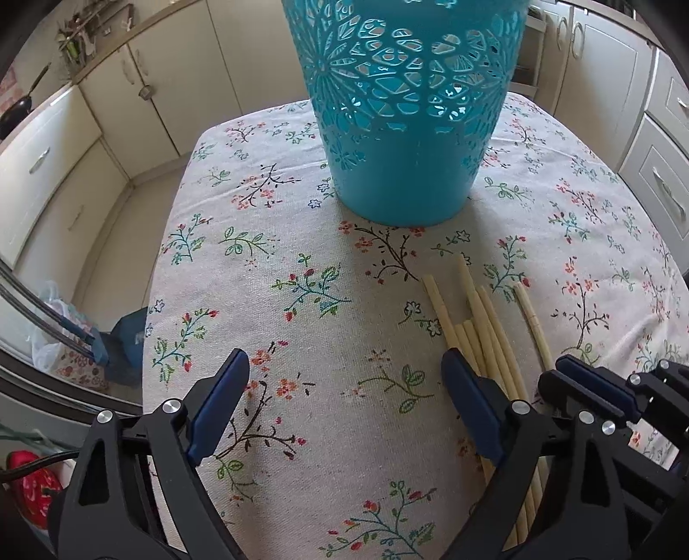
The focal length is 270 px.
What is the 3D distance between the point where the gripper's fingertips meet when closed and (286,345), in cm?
2.8

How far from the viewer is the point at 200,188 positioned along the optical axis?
20.3cm

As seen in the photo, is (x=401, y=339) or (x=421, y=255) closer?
(x=401, y=339)

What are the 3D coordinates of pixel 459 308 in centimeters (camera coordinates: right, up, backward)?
(6.2, -1.5, -13.1)

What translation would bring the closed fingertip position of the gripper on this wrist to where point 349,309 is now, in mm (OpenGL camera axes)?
(4, 20, -6)

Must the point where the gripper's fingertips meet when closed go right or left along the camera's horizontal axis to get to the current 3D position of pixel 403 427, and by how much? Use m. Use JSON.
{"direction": "right", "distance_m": 0.027}

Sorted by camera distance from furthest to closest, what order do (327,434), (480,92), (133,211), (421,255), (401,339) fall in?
(133,211) > (421,255) > (401,339) > (327,434) > (480,92)

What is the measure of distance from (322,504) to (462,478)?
0.063 metres

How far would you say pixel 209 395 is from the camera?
7.8cm

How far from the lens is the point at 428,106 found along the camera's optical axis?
0.085 meters

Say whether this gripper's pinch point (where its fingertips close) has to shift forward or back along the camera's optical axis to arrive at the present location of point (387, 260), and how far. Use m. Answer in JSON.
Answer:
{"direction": "forward", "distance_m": 0.020}

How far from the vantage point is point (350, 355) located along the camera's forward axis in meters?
0.124

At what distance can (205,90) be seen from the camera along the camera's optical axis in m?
0.743

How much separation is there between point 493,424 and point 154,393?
16.6cm

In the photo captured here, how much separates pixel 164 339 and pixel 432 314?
15.7 cm

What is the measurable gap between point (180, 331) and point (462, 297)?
0.164 meters

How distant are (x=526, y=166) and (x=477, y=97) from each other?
16.1 centimetres

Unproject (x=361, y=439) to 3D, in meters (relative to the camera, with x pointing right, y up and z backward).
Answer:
(0.008, -0.070, -0.102)

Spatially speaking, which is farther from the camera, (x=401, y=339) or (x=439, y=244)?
(x=439, y=244)

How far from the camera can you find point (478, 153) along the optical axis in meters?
0.117

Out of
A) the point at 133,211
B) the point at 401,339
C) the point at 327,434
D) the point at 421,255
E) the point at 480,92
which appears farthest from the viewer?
the point at 133,211

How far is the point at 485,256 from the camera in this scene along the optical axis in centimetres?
14.5

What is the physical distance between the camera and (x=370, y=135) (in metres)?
0.108

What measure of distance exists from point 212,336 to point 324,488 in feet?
0.324

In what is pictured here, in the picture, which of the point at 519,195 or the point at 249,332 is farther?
the point at 519,195

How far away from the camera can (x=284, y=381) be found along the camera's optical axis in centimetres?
11.9

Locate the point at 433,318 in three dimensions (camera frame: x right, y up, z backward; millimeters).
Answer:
(47, -20, -130)
